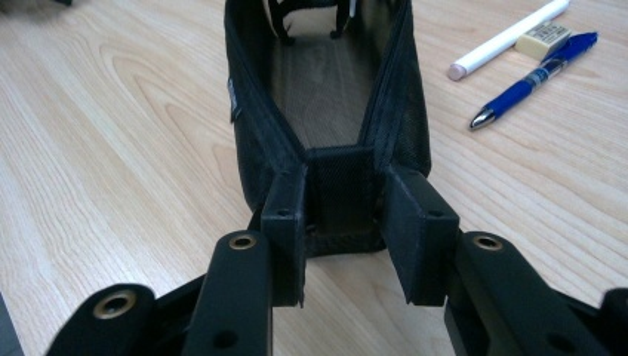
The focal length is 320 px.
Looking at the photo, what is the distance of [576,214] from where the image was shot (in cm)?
16.4

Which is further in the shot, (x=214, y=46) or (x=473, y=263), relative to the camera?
(x=214, y=46)

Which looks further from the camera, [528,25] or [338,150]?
[528,25]

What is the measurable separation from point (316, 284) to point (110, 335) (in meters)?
0.108

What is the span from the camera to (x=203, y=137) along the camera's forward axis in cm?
20.9

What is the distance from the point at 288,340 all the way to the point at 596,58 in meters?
0.289

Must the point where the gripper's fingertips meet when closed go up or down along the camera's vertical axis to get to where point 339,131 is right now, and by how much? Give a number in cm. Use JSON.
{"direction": "up", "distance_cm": 3.6}

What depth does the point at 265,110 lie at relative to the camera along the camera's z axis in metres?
0.110

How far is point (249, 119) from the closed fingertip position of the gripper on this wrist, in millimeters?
42

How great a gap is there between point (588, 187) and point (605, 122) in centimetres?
5.9

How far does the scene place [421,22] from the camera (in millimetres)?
277

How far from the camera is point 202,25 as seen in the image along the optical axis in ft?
0.963

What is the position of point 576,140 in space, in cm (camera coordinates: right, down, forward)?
(15.8, -2.2, 19.2)

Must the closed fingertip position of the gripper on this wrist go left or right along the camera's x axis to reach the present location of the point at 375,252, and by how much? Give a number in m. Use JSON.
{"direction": "right", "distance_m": 0.021}

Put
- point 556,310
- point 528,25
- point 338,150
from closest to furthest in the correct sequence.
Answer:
point 556,310 → point 338,150 → point 528,25

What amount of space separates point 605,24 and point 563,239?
22.1 cm

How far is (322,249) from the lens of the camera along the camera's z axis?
15.1cm

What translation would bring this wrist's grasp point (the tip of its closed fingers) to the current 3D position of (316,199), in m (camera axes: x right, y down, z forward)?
(-0.008, 0.000, -0.015)

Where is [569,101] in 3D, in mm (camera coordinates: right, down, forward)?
(169, -50, 211)

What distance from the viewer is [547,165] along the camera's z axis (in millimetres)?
182

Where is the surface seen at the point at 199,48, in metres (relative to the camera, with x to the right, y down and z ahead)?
(-0.097, -0.110, 0.272)

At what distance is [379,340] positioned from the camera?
134 mm

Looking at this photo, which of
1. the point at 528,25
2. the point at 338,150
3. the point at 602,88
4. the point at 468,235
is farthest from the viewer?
the point at 528,25

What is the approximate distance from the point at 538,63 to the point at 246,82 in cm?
22.9

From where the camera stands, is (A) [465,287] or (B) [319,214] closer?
(A) [465,287]

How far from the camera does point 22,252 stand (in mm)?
167

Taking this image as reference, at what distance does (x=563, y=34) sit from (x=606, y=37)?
49mm
